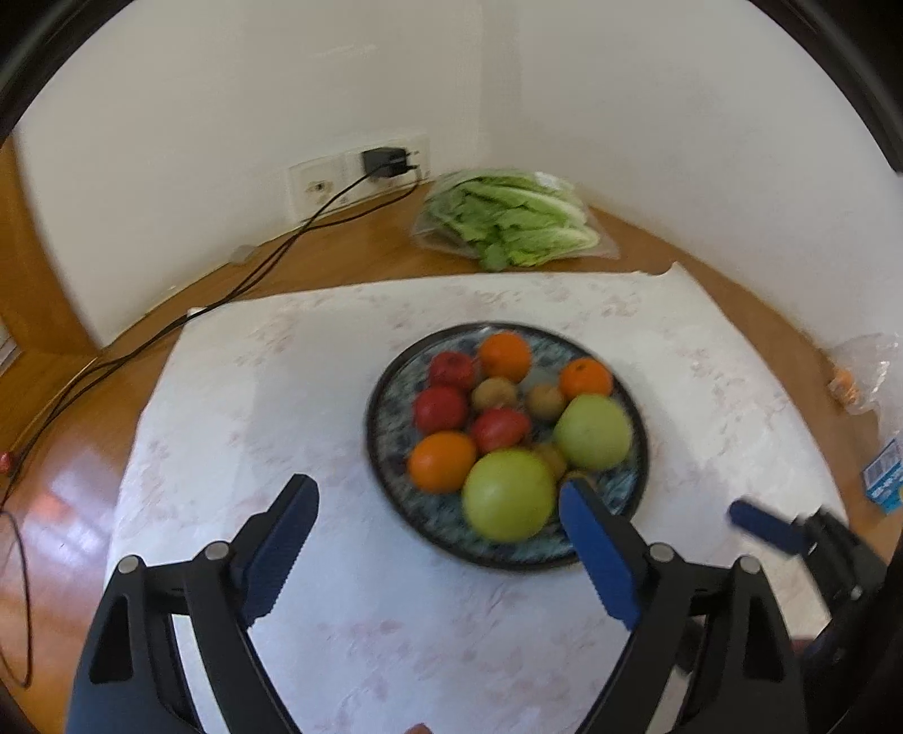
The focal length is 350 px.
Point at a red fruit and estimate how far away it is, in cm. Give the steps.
Position in the image: (440, 409)
Edge pixels: (413, 413), (468, 403)
Span in pixels = sqrt((468 - 413)^2 + (413 - 403)^2) = 56 px
True span: about 3.1 cm
Distance = focal length * true span / span in pixels = 350 * 3.1 / 56 = 19.4 cm
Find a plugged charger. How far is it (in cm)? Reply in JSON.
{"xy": [381, 161], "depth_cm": 41.6}
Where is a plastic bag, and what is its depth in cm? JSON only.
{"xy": [500, 217], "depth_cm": 34.4}
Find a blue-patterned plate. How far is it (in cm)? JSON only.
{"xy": [437, 516], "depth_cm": 17.0}
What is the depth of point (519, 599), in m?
0.15
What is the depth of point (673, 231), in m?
0.45
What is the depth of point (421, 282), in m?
0.33
